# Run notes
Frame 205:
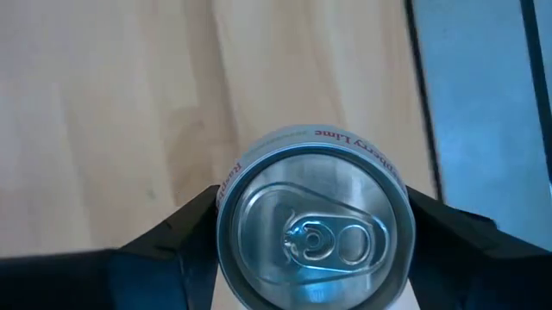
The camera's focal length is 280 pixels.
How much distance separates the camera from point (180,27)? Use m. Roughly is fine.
0.31 m.

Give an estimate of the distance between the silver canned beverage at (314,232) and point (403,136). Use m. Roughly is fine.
0.26 m.

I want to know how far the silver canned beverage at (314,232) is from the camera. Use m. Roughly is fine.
0.08 m.

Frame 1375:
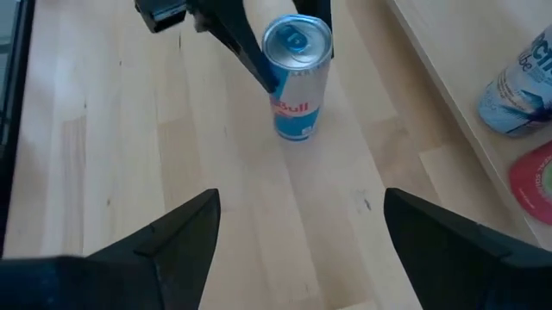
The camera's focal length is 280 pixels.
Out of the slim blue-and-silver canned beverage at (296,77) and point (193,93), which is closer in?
The slim blue-and-silver canned beverage at (296,77).

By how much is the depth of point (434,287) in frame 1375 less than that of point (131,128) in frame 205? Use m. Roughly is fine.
0.22 m.

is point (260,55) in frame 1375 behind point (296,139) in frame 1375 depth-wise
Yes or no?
No.

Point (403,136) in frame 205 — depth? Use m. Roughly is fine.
0.30 m.

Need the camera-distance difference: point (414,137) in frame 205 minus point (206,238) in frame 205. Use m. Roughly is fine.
0.22 m.

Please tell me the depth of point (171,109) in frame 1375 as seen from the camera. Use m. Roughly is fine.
0.35 m.

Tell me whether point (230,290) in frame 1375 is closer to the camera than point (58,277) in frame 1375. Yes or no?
No.

